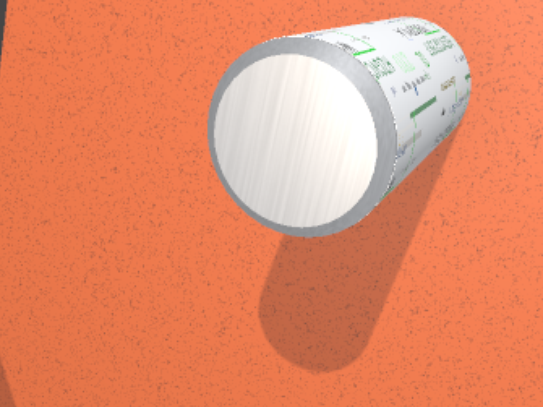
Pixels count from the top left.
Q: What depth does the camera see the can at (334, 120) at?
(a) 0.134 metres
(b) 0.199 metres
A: b
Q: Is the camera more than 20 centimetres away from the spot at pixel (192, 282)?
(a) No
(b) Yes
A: b
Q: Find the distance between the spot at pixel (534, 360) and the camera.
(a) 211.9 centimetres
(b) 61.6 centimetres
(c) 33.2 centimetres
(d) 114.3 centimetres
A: c
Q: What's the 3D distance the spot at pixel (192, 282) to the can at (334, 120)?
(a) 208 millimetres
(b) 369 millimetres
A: a
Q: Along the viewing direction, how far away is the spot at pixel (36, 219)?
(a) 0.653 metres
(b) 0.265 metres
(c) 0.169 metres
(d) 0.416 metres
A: d
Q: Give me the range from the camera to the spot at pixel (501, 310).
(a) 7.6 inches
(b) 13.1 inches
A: b
